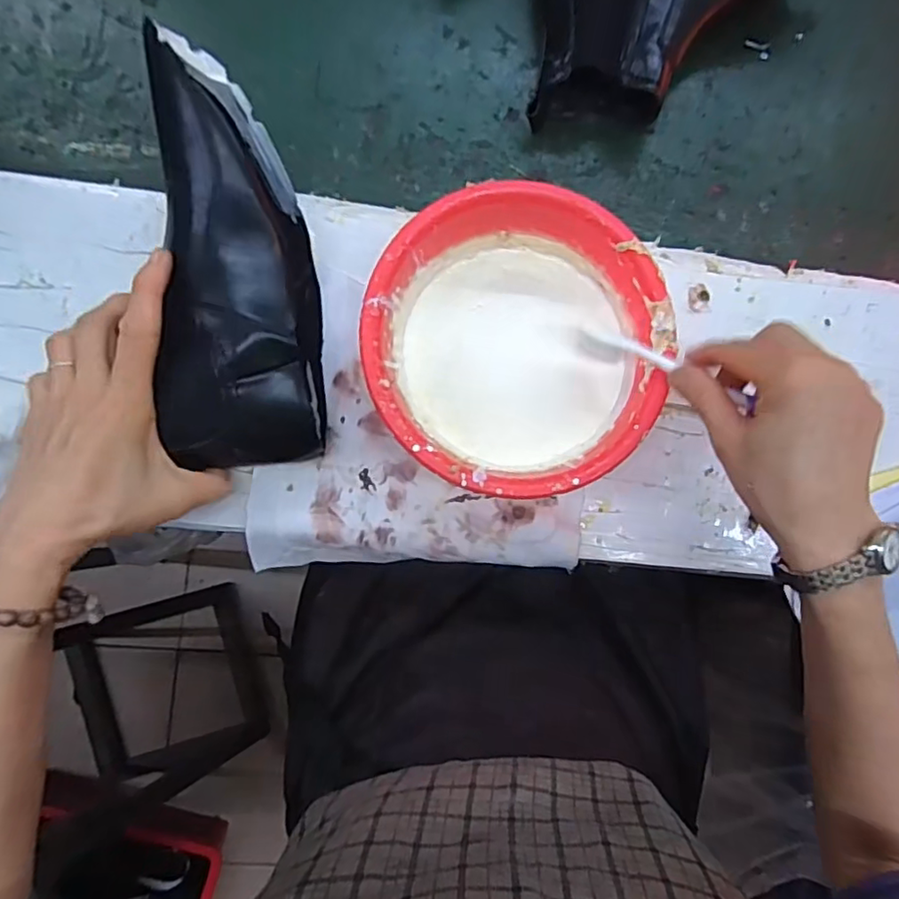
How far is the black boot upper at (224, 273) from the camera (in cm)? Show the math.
Endpoints: (181, 35), (195, 470)
True size ≈ 27.6 cm
Size in the image = √((195 - 181)² + (470 - 35)²) = 435 px
Focal length ≈ 590 px
Depth = focal length × true size / size in the image = 590 × 27.6 / 435 = 37.4 cm
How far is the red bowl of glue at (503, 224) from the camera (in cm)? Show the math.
Endpoints: (358, 344), (678, 346)
True size ≈ 21.7 cm
Size in the image = √((678 - 358)² + (346 - 344)²) = 320 px
Depth = focal length × true size / size in the image = 590 × 21.7 / 320 = 40.0 cm
